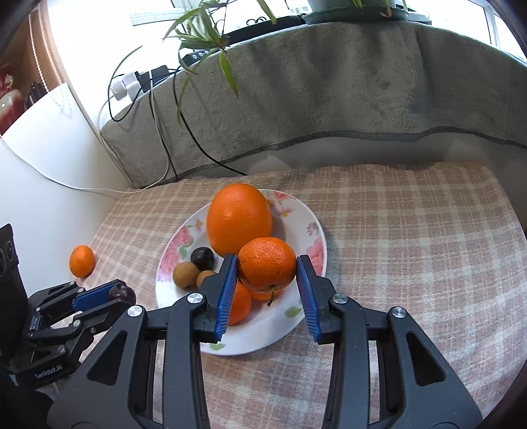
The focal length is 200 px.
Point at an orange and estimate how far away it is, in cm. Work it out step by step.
Position in the image: (238, 216)
Endpoints: (207, 234), (266, 200)
Span in the image = √((266 - 207)² + (234 - 200)²) = 68 px
Real span ≈ 6.4 cm
Distance from the camera = focal length × real span / span in the image = 200 × 6.4 / 68 = 18.8 cm
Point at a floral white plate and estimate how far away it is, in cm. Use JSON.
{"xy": [295, 224], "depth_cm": 19.4}
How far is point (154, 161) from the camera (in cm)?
40.1
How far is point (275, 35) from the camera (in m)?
0.175
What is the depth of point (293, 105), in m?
0.242
